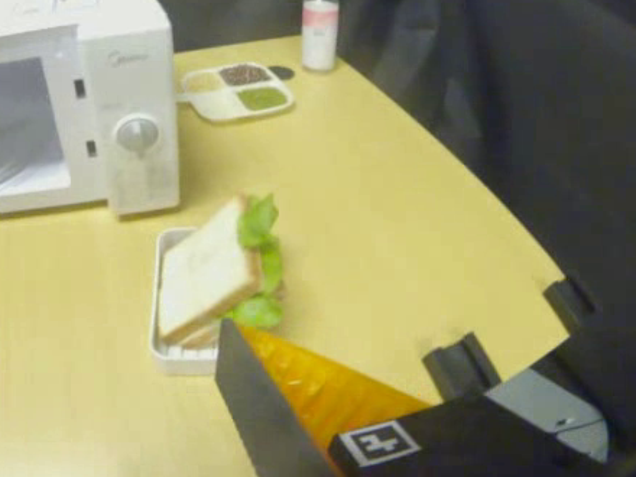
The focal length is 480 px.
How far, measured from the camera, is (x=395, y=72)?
3.473 feet

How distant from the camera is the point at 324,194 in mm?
572

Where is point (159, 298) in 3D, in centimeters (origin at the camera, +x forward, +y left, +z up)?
(41.5, 14.3, -6.6)

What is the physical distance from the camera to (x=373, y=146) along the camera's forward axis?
2.127 feet

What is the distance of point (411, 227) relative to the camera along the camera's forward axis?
554mm

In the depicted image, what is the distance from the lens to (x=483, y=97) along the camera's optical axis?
0.992 metres

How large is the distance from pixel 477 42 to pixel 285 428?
104.4 cm

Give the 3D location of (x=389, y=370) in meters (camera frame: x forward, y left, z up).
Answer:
(0.429, -0.081, -0.142)

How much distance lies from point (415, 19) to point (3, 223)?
982 mm

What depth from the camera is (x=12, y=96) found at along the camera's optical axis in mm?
532

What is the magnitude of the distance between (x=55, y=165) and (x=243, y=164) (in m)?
0.240

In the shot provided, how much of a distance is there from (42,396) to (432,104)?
1.076m

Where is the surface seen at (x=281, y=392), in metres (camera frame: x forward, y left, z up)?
(0.115, 0.005, -0.045)

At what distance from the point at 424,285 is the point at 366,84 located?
435 millimetres

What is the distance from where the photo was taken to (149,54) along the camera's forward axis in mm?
347

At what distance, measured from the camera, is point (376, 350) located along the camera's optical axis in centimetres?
44.1

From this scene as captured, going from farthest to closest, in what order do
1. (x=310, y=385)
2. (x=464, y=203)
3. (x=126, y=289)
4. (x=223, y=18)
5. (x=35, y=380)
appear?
(x=223, y=18) → (x=464, y=203) → (x=126, y=289) → (x=35, y=380) → (x=310, y=385)

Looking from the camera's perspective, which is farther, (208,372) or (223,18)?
(223,18)

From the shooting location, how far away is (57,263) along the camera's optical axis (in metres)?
0.433

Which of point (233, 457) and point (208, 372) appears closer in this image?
point (233, 457)

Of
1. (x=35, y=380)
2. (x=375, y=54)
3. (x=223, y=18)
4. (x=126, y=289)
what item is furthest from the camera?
(x=375, y=54)

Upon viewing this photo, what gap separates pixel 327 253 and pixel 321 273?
0.099 feet

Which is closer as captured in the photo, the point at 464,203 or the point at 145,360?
the point at 145,360
